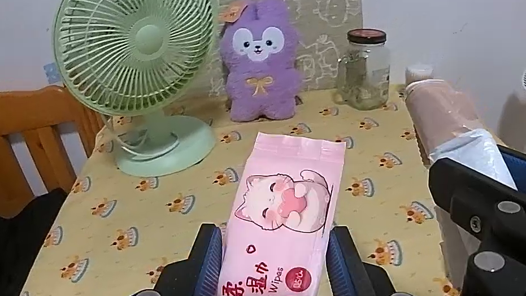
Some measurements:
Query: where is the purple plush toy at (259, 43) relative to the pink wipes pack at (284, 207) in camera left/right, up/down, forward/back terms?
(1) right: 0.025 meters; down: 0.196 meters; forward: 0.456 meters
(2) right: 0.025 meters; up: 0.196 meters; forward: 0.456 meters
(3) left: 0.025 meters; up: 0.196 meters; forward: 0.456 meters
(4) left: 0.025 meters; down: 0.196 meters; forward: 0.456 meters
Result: 3
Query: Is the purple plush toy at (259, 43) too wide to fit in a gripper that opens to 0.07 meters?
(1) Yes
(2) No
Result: 1
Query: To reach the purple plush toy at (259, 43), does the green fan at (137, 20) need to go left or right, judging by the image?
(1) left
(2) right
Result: 2
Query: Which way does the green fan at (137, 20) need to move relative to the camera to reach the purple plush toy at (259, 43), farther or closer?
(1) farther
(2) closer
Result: 1
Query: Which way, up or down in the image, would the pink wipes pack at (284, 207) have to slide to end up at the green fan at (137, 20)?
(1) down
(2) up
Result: 2
